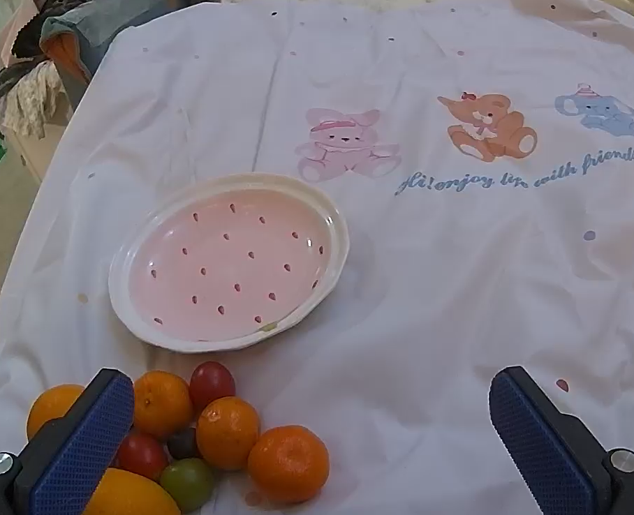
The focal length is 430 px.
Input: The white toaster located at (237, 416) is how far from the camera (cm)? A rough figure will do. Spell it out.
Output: not in the image
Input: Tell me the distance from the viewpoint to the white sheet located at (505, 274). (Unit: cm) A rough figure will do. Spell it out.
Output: twenty-nine centimetres
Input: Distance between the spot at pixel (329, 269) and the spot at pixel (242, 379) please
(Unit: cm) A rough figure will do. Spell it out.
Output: ten centimetres
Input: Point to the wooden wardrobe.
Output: wooden wardrobe not found
